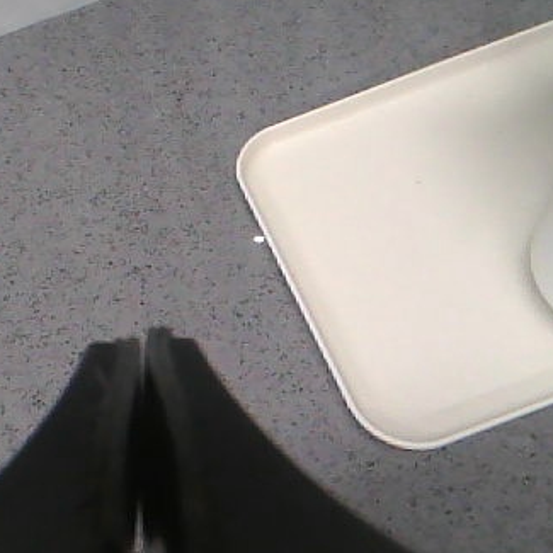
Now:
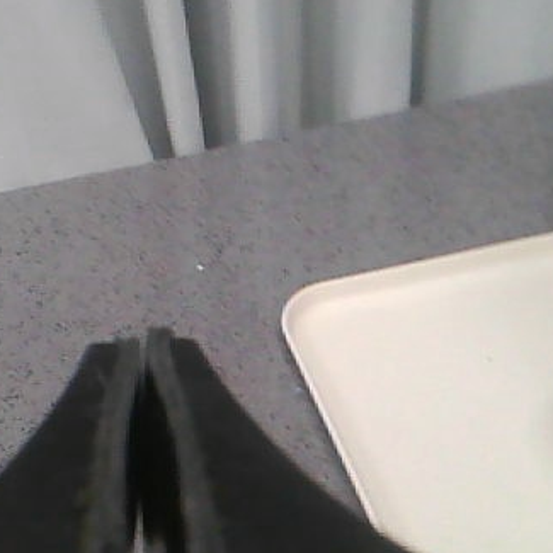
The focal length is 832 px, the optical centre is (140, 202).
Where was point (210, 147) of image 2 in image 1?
out of view
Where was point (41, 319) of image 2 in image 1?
[24, 191]
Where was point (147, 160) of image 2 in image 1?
out of view
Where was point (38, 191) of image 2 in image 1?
out of view
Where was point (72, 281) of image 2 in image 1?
[46, 148]
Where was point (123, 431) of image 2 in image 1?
on the gripper
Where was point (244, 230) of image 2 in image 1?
[201, 73]
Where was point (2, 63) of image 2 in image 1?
out of view
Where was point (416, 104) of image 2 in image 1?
out of view
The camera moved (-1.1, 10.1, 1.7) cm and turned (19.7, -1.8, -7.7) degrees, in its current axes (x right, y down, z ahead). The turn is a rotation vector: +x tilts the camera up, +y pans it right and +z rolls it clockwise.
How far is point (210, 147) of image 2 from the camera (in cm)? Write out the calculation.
Match in image 1: out of view, so can't triangulate
Depth ≈ 68.5 cm
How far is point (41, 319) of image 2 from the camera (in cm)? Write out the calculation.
Match in image 1: (24, 191)
Lens distortion: small
Corrected for the turn = (24, 191) rotated by (-19.7, 1.8, 7.7) degrees = (28, 471)
Disparity in y = 471 - 319 = 152 px
Pixels from centre = 471 - 202 = 269 px
Depth = (focal length × move down - pixels from centre × move ahead) / disparity = (832 × 10.1 - 269 × 1.7) / 152 = (8403.2 - 457.3) / 152 = 7945.9 / 152 = 52.3 cm
